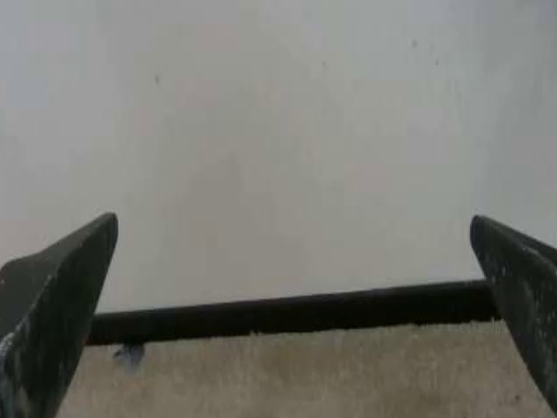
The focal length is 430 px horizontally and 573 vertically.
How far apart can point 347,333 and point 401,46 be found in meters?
0.34

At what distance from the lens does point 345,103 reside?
579 millimetres

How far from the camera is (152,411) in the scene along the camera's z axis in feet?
2.25

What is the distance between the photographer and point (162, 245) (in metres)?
0.71

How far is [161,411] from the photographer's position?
2.231 feet

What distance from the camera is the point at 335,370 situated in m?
0.65

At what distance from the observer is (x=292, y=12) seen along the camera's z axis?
542 millimetres

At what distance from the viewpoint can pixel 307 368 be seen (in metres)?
0.67

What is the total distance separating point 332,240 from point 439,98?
21.3 centimetres

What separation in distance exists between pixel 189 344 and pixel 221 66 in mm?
380

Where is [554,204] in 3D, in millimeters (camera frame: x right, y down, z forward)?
(373, -4, 594)

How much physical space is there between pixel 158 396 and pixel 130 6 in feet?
1.50

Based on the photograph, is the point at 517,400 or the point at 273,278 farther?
the point at 273,278

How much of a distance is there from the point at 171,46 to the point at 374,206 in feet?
1.08

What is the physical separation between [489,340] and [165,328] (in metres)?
0.53

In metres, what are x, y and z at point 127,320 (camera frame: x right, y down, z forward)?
(-0.278, 0.155, 0.777)

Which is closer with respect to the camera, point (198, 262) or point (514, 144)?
point (514, 144)

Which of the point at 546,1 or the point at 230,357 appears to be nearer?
the point at 546,1

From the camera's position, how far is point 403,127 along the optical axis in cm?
58.1

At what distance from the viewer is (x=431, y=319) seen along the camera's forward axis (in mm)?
669

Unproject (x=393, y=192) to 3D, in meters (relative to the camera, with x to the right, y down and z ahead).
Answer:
(0.162, -0.017, 0.618)
